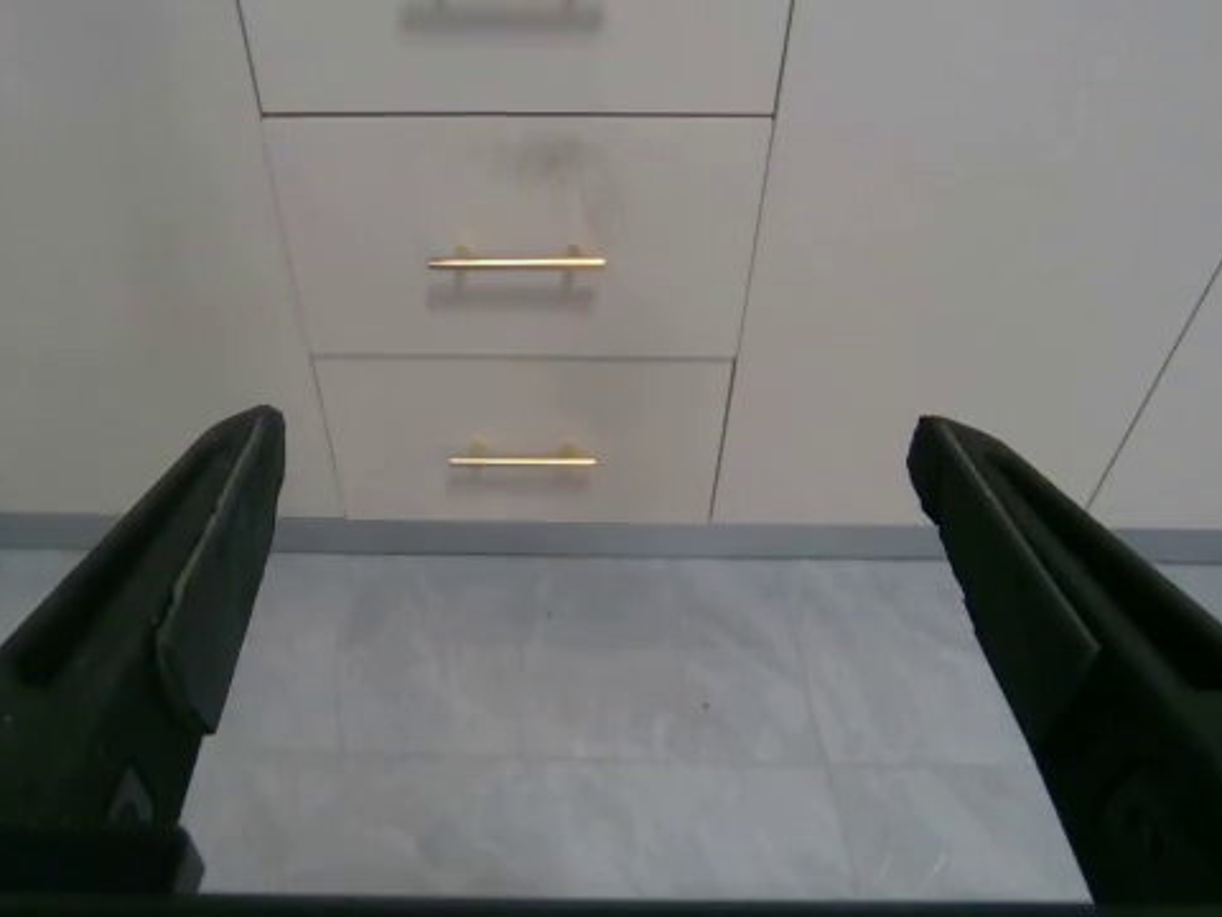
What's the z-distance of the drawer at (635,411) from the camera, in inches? 31.4 in
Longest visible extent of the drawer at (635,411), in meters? 0.385 m
